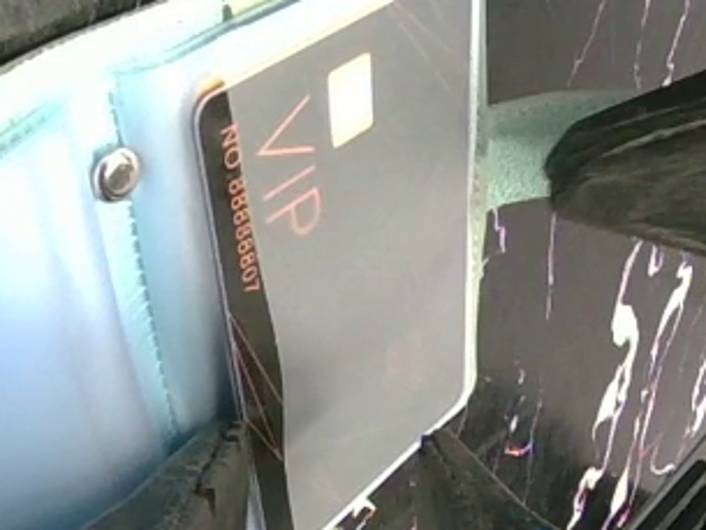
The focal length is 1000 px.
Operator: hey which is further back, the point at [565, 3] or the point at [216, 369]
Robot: point at [565, 3]
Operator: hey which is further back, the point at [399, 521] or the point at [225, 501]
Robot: point at [399, 521]
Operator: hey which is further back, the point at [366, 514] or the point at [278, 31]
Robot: point at [366, 514]
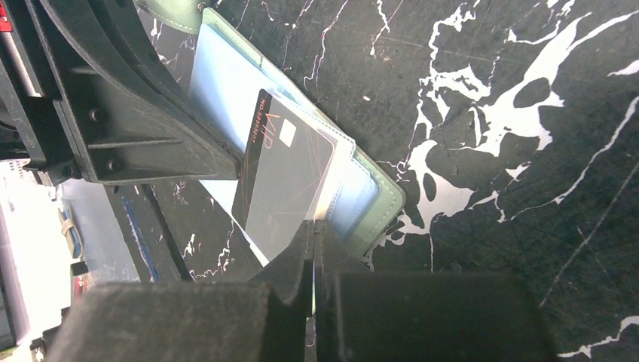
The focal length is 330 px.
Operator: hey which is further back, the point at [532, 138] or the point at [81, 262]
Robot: point at [81, 262]
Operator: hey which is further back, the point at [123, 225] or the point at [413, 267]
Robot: point at [123, 225]
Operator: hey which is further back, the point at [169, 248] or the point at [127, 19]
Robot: point at [169, 248]
